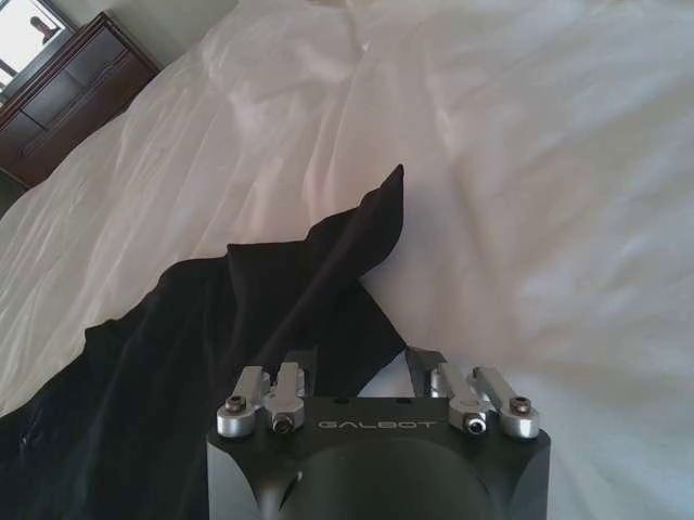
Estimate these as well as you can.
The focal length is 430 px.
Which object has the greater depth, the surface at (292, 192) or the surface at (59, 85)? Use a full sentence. Measured from the camera, the farther of the surface at (292, 192) and the surface at (59, 85) is the surface at (59, 85).
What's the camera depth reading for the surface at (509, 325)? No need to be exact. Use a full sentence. From the lens, the surface at (509, 325) is about 20 cm away.
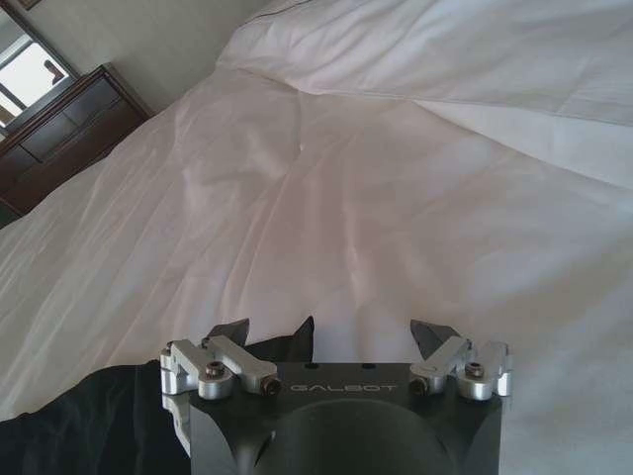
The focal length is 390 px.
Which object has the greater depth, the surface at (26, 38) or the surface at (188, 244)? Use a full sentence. Measured from the camera, the farther of the surface at (26, 38) and the surface at (188, 244) is the surface at (26, 38).
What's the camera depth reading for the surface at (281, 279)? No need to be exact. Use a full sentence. From the lens, the surface at (281, 279) is about 30 cm away.
